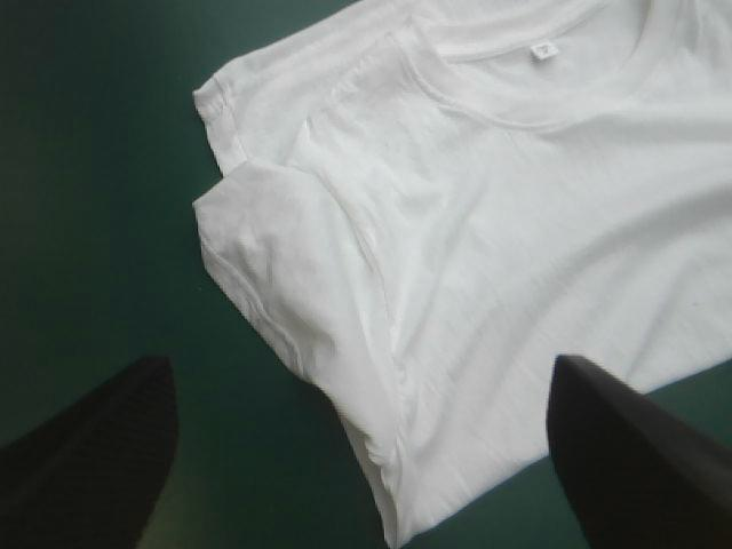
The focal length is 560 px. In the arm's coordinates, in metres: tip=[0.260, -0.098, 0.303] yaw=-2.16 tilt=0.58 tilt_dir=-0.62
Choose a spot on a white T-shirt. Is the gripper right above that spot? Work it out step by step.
White T-shirt: at (486, 211)
Going straight down, the gripper lands at: (357, 379)
Offset right in the picture ~ 0.084 m
Offset up in the picture ~ 0.102 m
Picture right, in the arm's axes = (cos(yaw), sin(yaw)) = (cos(-2.16), sin(-2.16)) = (-0.556, -0.831)
Picture up, in the arm's axes = (-sin(yaw), cos(yaw)) = (0.831, -0.556)
Move = offset right * picture right + offset up * picture up = 0.084 * (-0.556, -0.831) + 0.102 * (0.831, -0.556) = (0.038, -0.127) m
Goal = tip + move = (0.260, -0.098) + (0.038, -0.127) = (0.298, -0.225) m
Distance to move = sqrt(0.038**2 + (-0.127)**2) = 0.133 m
Lined up (within 0.02 m)? 0.133 >= 0.02, so no
